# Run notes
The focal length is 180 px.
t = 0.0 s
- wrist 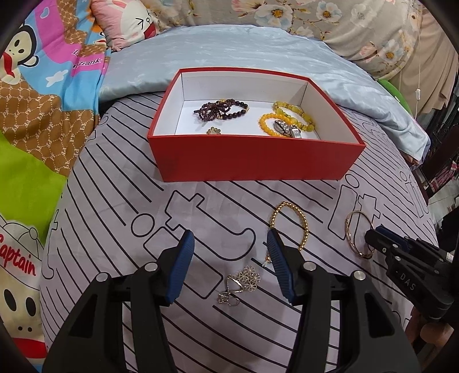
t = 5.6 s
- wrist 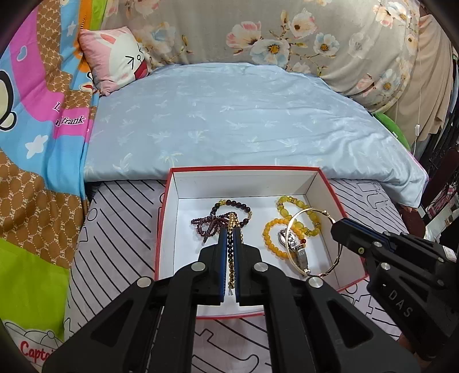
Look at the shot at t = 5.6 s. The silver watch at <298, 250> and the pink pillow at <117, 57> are 85.6 centimeters apart.
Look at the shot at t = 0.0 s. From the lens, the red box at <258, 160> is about 16.5 centimeters away.
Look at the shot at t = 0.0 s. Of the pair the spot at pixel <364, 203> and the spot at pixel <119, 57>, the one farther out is the spot at pixel <119, 57>.
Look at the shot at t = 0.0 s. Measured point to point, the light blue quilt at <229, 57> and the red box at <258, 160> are 34.3 centimeters apart.
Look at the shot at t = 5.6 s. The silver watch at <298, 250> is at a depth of 20.7 centimeters.
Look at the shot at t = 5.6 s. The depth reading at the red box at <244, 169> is 24.4 centimeters.
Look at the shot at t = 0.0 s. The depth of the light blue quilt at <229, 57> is 34.8 centimeters.
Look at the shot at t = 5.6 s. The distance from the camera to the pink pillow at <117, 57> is 46.2 centimeters.
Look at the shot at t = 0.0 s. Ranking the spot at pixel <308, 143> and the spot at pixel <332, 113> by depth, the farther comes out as the spot at pixel <332, 113>.
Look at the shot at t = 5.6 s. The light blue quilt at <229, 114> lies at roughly 40.7 centimeters from the camera.
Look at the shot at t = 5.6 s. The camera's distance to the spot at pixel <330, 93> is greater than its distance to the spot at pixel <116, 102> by 32.5 centimeters.
